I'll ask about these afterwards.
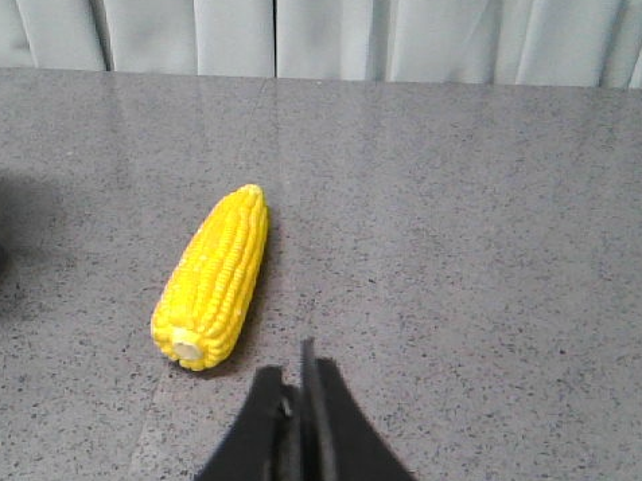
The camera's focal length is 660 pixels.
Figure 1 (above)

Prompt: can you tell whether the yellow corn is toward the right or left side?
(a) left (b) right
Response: a

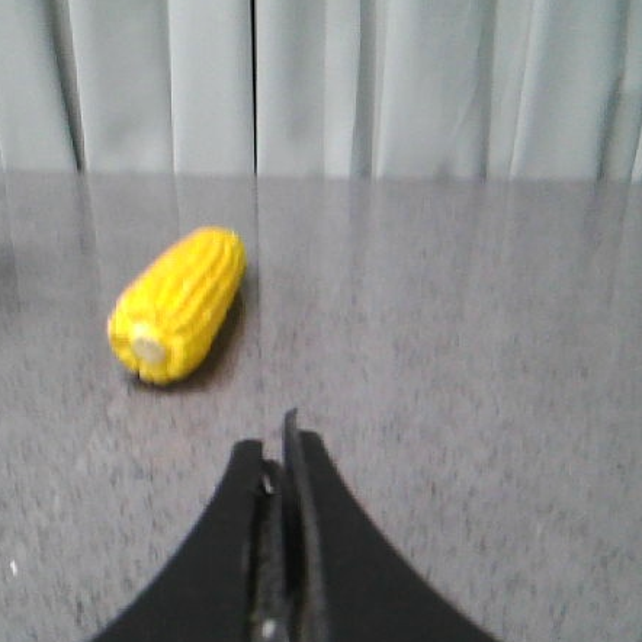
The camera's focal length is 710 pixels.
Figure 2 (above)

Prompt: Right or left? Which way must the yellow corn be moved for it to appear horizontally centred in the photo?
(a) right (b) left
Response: a

